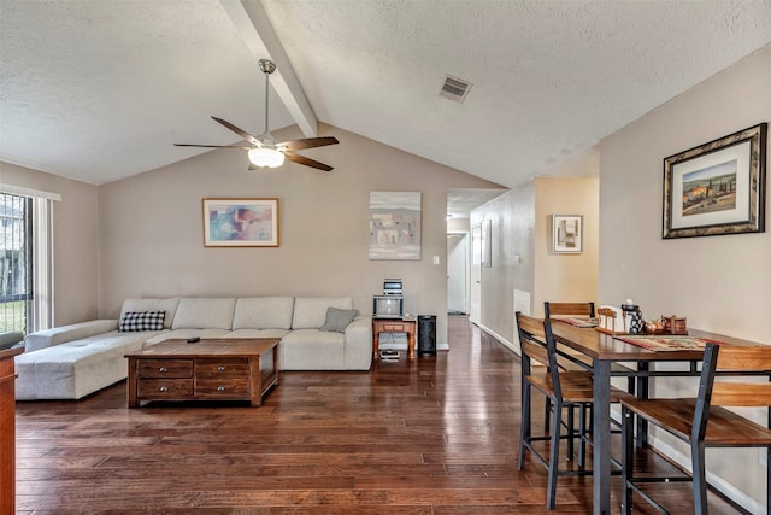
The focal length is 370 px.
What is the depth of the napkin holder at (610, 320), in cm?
219.3
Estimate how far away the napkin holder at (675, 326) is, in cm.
209.2
